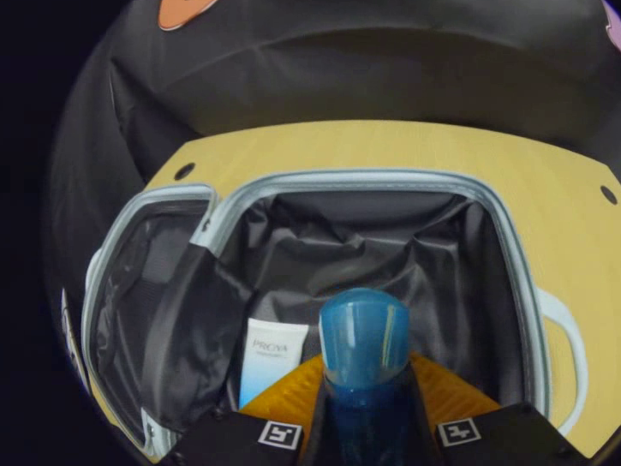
distance camera to the rounded blue cap at column 365, row 365 (millimetres): 94
3D distance between the rounded blue cap at column 365, row 365 and the white-and-blue squeeze tube at column 271, row 360 (millimetres): 156
depth at the point at column 248, row 323 (millimetres): 248
the white-and-blue squeeze tube at column 271, row 360 observed depth (millimetres): 221
